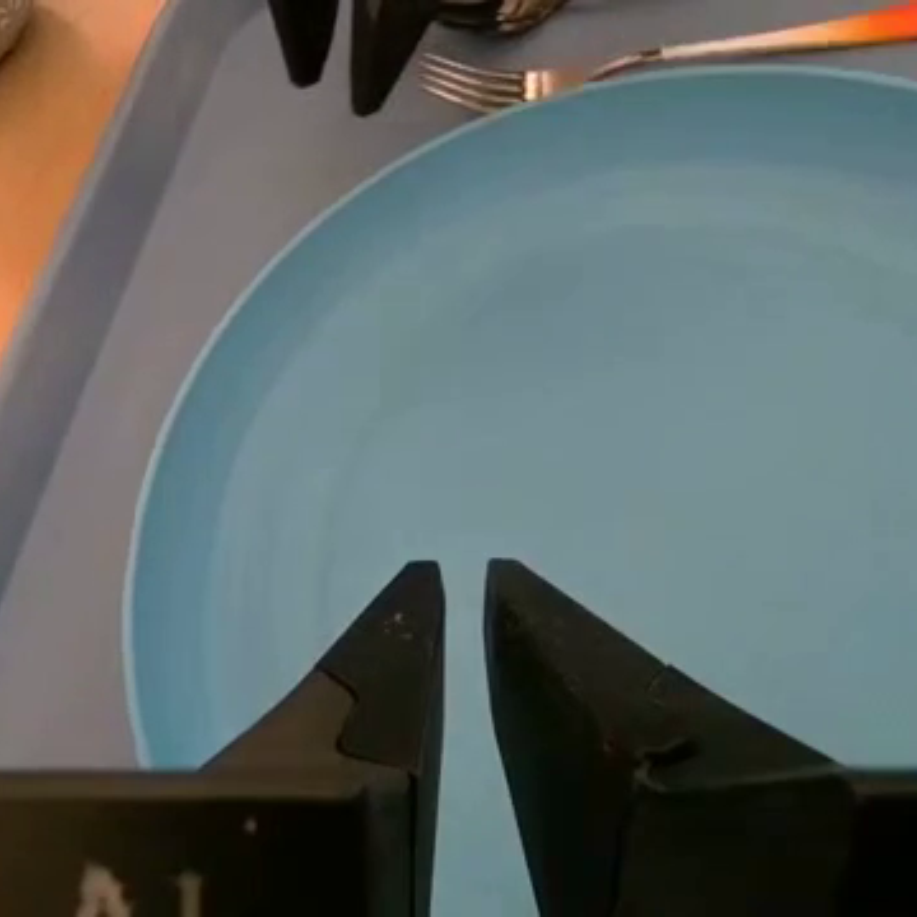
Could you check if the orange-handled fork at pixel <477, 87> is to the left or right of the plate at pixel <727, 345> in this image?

left

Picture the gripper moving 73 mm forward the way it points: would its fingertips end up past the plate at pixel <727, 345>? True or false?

false

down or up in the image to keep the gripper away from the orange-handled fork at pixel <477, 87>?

down

